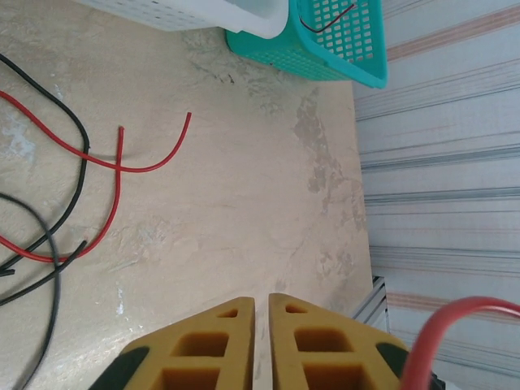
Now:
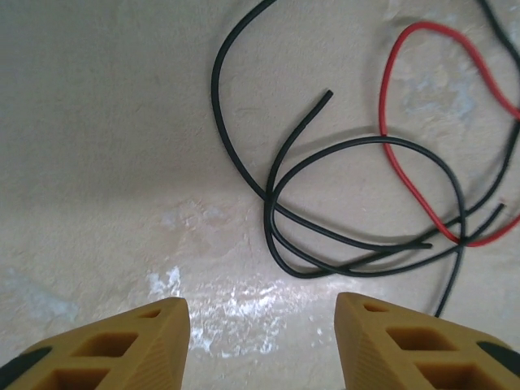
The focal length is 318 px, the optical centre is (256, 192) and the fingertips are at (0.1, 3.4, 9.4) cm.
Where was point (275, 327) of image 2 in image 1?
out of view
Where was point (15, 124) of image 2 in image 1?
out of view
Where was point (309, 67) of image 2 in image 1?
out of view
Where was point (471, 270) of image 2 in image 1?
[75, 282]
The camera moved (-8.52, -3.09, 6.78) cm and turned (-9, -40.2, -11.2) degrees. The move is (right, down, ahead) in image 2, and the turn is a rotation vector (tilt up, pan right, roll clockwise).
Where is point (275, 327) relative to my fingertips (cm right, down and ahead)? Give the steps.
Match in image 1: out of view, so can't triangulate
Depth by eye ≈ 16.4 cm
Right of the camera = (x − centre x) × depth ÷ focal length = (275 − 256) × 16.4 ÷ 318 = 1.0 cm
Down from the camera = (y − centre y) × depth ÷ focal length = (327 − 192) × 16.4 ÷ 318 = 7.0 cm
From the fingertips = (right, down, depth) − fingertips = (1.0, 7.0, 16.4) − (0.1, 3.4, 9.4) = (0.9, 3.6, 7.0) cm
Would closing now pinch that exact spot? no
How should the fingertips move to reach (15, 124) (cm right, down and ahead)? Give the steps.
Match in image 1: out of view, so can't triangulate
Depth by eye ≈ 12.6 cm
Right of the camera ≈ -9.7 cm
Down from the camera ≈ -2.7 cm
From the fingertips = (right, down, depth) − fingertips = (-9.7, -2.7, 12.6) − (0.1, 3.4, 9.4) = (-9.8, -6.1, 3.2) cm
Would closing now pinch that exact spot? no
